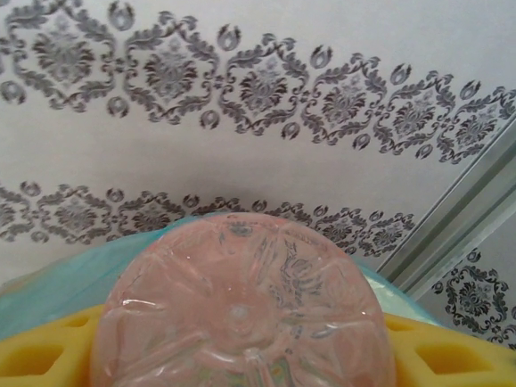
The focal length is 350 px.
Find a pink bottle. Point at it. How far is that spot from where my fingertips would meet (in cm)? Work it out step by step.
Where the fingertips would meet: at (236, 326), depth ≈ 9.3 cm
Pink bottle: at (243, 308), depth ≈ 7.0 cm
Forward = object depth - fingertip depth = 7.0 - 9.3 = -2.3 cm
Right of the fingertips ≈ 0.1 cm
Down from the fingertips ≈ -1.2 cm
Distance = sqrt(forward^2 + right^2 + down^2) = sqrt((-2.3)^2 + 0.1^2 + (-1.2)^2) = 2.6 cm
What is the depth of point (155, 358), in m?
0.065
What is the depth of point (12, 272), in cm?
31.9
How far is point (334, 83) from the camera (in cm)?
23.2
